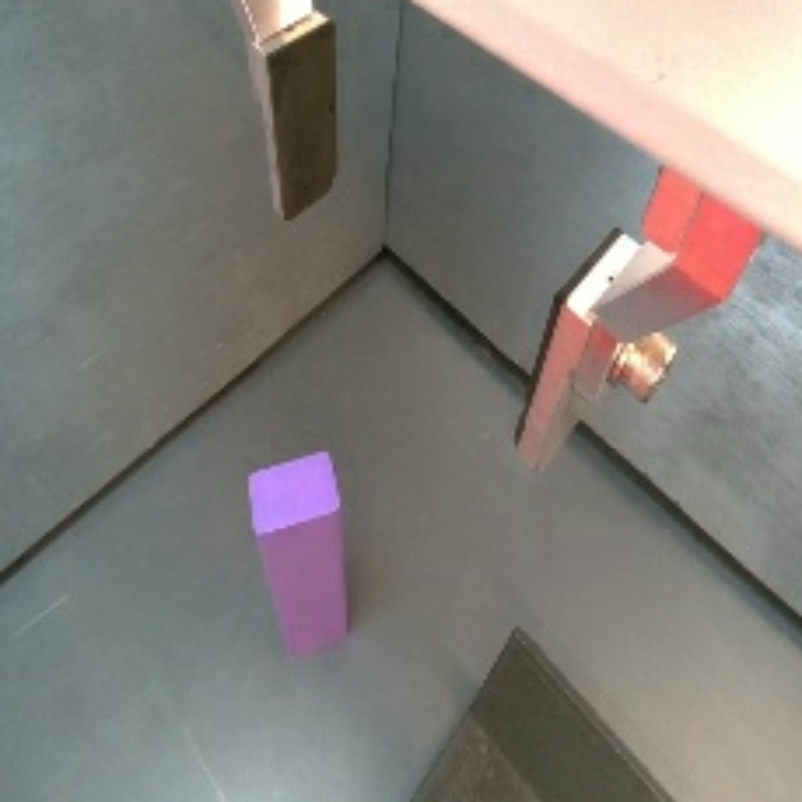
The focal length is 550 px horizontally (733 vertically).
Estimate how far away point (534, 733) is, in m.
0.244
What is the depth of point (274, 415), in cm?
35.0
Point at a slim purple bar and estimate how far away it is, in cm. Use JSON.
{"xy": [295, 506], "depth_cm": 20.5}
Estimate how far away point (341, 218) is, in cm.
38.8
